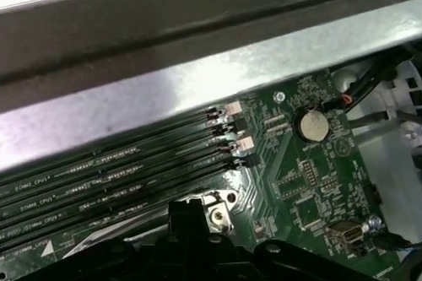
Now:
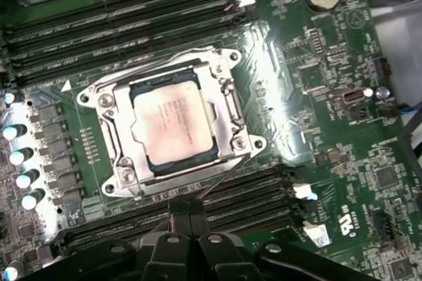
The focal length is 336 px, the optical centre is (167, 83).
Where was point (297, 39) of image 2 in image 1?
[291, 172]
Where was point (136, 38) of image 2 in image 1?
[127, 185]
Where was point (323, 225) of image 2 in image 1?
out of view
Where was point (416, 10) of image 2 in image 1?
[389, 128]
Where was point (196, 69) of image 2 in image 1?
hidden
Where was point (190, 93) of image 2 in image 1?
hidden
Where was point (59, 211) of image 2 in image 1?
out of view
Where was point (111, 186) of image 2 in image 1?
out of view
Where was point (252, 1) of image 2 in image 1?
[251, 145]
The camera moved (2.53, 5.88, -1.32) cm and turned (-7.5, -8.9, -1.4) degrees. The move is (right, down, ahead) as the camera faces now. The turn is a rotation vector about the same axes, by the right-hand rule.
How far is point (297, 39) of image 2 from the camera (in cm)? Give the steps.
Match in image 1: (291, 172)
Lens distortion: small
Without the rotation = (291, 172) rotated by (7.5, 8.9, 1.4) degrees = (348, 135)
Shift in y = 135 - 39 = 96 px
Pixels from centre = 135 - 83 = 52 px
Depth = (focal length * move down - pixels from centre * move ahead) / shift = (336 * 5.88 - 52 * (-1.32)) / 96 = (1975.68 - (-68.64)) / 96 = 2044.32 / 96 = 21.3 cm
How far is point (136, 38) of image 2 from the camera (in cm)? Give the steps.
Match in image 1: (127, 185)
Lens distortion: small
Without the rotation = (127, 185) rotated by (7.5, 8.9, 1.4) degrees = (178, 138)
Shift in y = 138 - 38 = 100 px
Pixels from centre = 138 - 83 = 55 px
Depth = (focal length * move down - pixels from centre * move ahead) / shift = (336 * 5.88 - 55 * (-1.32)) / 100 = (1975.68 - (-72.6)) / 100 = 2048.28 / 100 = 20.5 cm
